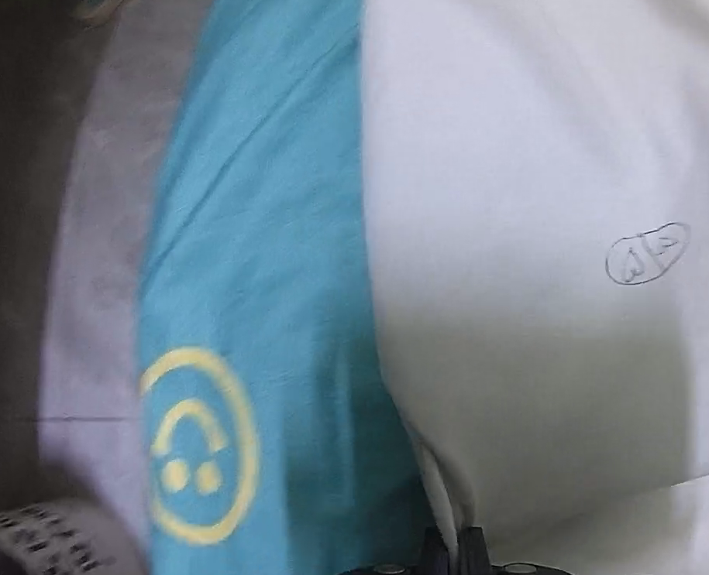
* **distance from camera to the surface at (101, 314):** 71.0 cm
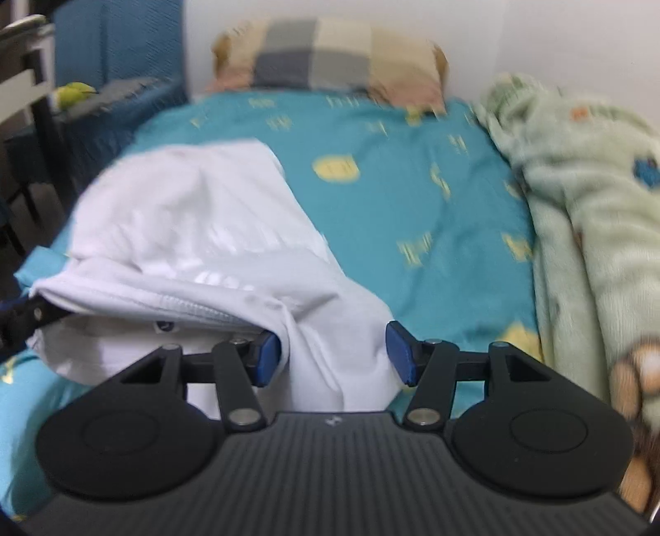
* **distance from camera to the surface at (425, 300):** 28.0 cm
